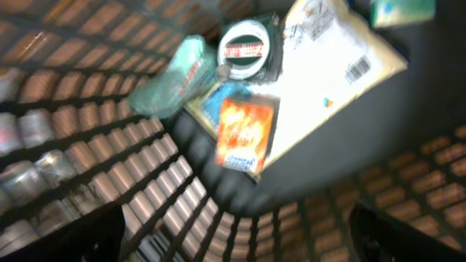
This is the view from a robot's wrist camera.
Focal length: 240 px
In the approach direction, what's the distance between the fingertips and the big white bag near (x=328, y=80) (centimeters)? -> approximately 17.1cm
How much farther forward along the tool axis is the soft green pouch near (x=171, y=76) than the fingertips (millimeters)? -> approximately 186mm
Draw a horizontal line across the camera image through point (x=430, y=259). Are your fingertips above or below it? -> above
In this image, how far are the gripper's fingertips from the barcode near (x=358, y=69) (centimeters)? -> approximately 21.2cm
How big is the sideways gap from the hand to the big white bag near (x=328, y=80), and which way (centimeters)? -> 9.7cm to the right
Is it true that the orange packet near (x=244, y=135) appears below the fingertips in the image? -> no
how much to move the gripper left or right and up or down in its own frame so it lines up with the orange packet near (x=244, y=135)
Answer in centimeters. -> 1.0cm to the right, 4.1cm down
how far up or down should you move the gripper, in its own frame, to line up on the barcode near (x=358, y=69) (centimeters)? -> 2.4cm up
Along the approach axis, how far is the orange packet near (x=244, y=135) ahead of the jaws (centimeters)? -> approximately 15.1cm
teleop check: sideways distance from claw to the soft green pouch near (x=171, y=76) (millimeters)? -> 69mm to the left
